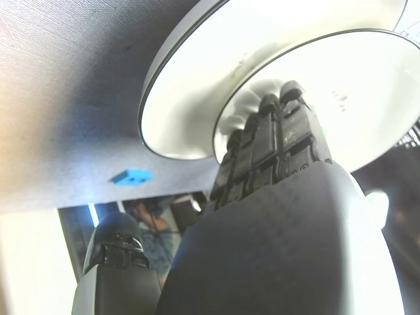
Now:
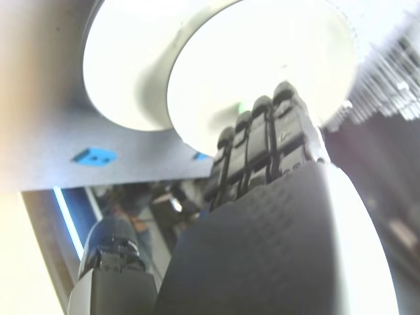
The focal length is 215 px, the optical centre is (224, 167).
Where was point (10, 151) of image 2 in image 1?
[52, 176]
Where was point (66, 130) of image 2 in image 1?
[109, 156]
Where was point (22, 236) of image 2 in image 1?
[53, 241]
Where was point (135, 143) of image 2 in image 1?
[172, 164]
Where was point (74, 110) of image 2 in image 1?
[120, 139]
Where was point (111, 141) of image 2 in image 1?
[150, 163]
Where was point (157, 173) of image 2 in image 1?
[186, 187]
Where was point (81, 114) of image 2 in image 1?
[126, 142]
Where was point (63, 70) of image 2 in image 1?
[115, 104]
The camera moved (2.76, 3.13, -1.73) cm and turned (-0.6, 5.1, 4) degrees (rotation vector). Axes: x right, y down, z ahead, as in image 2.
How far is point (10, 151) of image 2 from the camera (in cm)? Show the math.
Same point in image 1: (52, 176)
Lens distortion: too large to triangulate
Depth ~ 19.0 cm
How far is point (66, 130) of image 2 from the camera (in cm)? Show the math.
Same point in image 1: (109, 156)
Lens distortion: small
Corrected for the turn = (109, 156) rotated by (0.6, -5.1, -4) degrees = (82, 162)
Disparity in y = 162 - 130 = 32 px
Pixels from centre = 162 - 167 = -5 px
Depth = (focal length * move down - pixels from centre * move ahead) / disparity = (215 * 3.13 - (-5) * (-1.73)) / 32 = (672.95 - 8.65) / 32 = 664.3 / 32 = 20.8 cm
